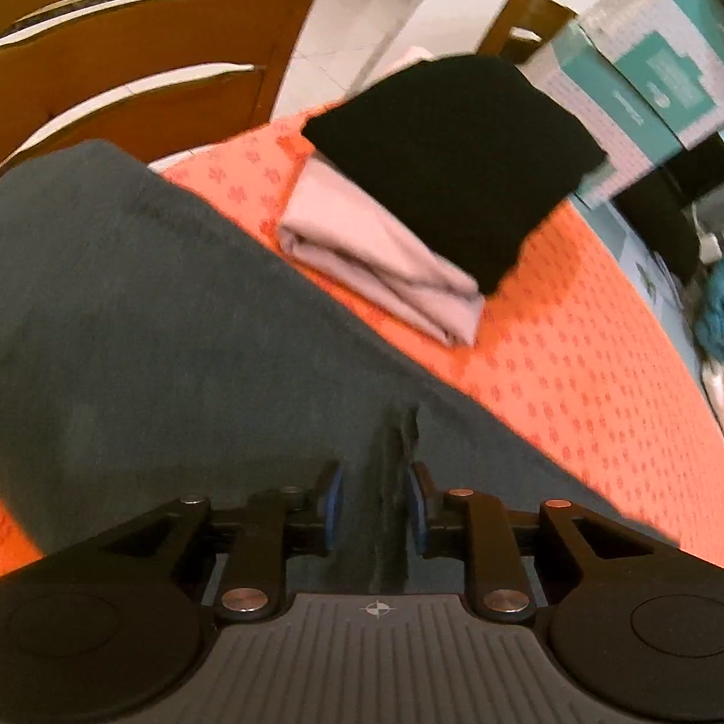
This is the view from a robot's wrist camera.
More than 11 centimeters wide: is that true of the pink garment at column 335, row 229? True or false? False.
What's the physical length of the pink garment at column 335, row 229, in cm? 13.6
Camera-wise, the dark grey garment at column 114, row 349 or the black garment at column 454, row 142, which is closer? dark grey garment
